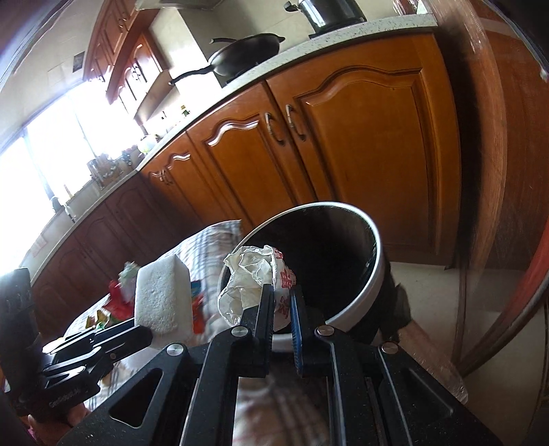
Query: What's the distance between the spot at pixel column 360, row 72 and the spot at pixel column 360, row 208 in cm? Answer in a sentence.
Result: The vector from the spot at pixel column 360, row 72 to the spot at pixel column 360, row 208 has a length of 38.8 cm.
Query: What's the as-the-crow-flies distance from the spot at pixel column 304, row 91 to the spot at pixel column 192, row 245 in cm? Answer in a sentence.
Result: Measured point to point, the spot at pixel column 304, row 91 and the spot at pixel column 192, row 245 are 44.5 cm apart.
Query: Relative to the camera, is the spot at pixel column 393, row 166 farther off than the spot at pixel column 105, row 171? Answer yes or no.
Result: No
